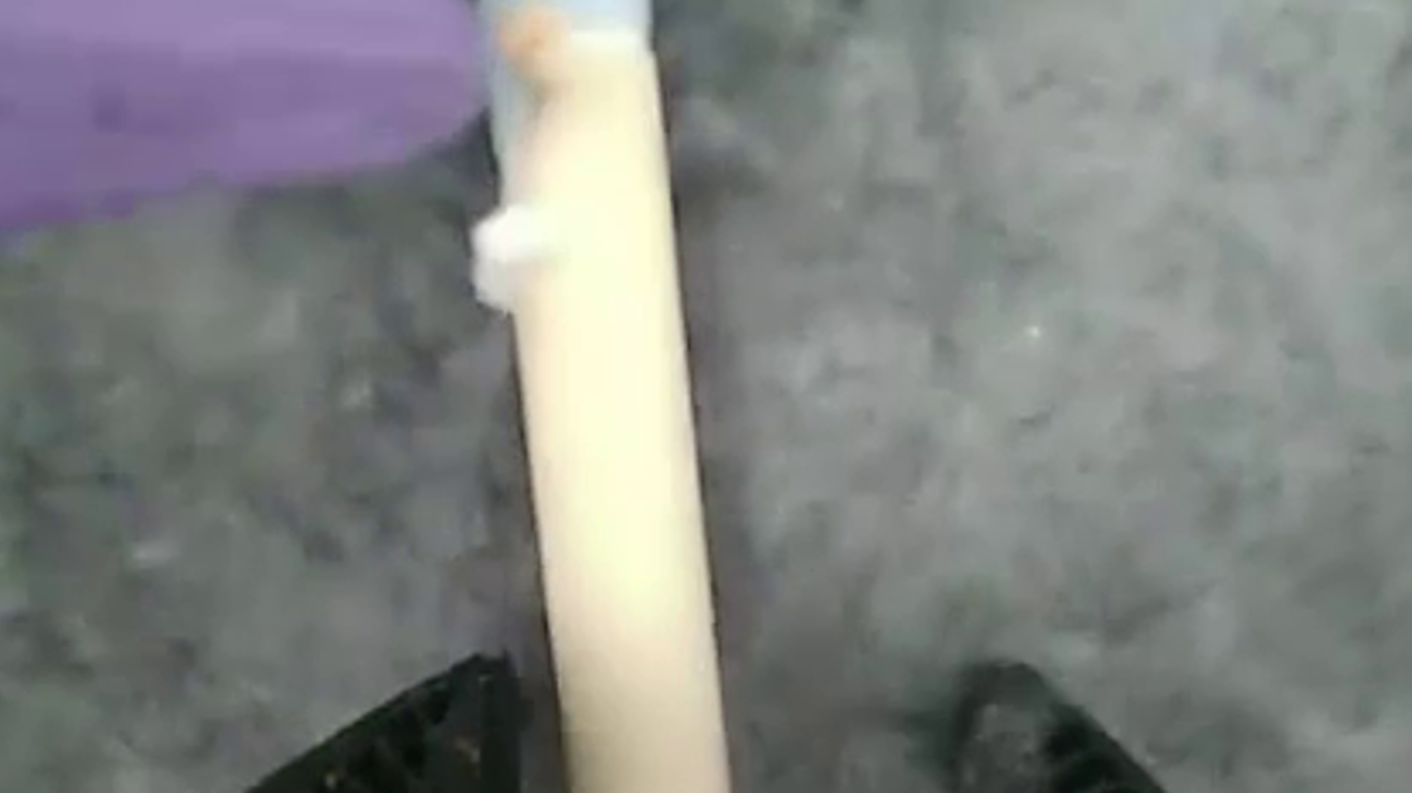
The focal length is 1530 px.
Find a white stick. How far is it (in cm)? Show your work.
Pixel: (583, 239)
Edges: (522, 381), (685, 364)
Span in the image = sqrt((685 - 522)^2 + (381 - 364)^2) = 164 px
Physical span ≈ 1.2 cm
Depth = focal length * physical span / span in the image = 1530 * 1.2 / 164 = 11.2 cm
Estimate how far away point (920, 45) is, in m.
0.12
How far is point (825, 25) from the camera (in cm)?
11.6
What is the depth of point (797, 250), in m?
0.12
